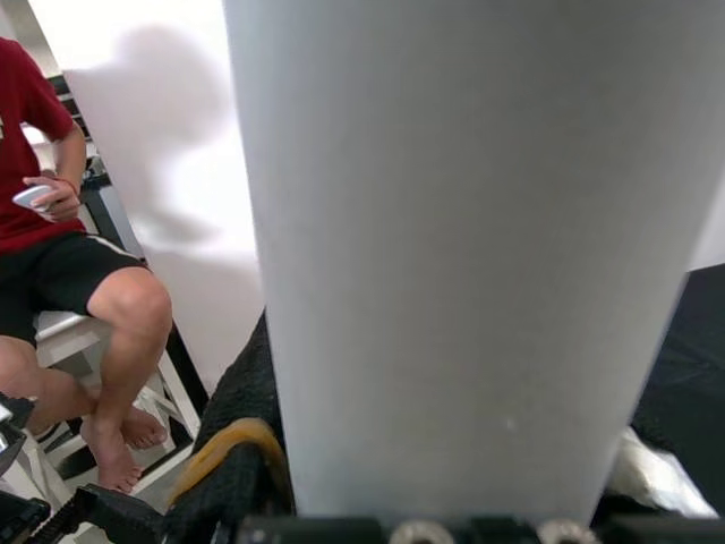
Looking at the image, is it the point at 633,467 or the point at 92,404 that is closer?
the point at 633,467

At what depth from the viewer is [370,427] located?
6.0 centimetres

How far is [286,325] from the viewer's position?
6.0 cm

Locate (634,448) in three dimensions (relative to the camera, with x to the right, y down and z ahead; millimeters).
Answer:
(42, 27, 70)

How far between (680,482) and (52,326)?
3.421 feet

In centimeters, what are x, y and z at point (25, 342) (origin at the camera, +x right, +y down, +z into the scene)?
(-60.9, 13.4, 82.7)

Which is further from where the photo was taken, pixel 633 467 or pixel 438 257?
pixel 633 467

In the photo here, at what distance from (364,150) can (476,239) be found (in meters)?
0.014

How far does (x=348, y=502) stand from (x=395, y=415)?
20 millimetres

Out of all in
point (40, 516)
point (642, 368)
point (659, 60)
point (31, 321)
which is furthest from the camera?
point (31, 321)

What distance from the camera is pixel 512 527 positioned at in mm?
62

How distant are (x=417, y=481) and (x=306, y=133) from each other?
0.159ft

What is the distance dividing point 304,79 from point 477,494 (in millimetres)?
58

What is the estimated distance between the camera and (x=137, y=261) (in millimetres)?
883

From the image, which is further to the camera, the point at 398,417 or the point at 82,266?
the point at 82,266

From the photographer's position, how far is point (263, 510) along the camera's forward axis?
67 millimetres

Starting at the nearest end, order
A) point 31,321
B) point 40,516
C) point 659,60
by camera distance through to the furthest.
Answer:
point 659,60, point 40,516, point 31,321

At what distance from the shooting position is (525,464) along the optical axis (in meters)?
0.062

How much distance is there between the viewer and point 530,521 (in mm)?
67

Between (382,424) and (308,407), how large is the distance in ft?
0.036

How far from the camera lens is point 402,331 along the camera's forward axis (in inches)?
2.05

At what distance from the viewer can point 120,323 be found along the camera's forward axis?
85.1 centimetres

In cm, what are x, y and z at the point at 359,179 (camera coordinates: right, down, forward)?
(0.0, -0.9, 4.7)
